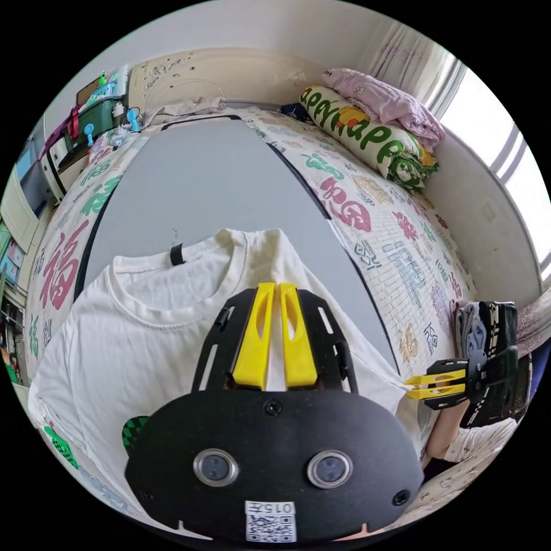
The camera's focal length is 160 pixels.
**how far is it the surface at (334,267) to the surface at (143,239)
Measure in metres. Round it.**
0.39 metres.

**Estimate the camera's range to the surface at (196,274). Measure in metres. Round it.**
0.24 metres.

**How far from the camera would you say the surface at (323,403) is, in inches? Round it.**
2 inches.

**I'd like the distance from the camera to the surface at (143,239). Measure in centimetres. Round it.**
25 centimetres.

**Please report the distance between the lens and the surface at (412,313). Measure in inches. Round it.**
13 inches.

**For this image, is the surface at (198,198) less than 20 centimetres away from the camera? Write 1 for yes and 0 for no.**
0

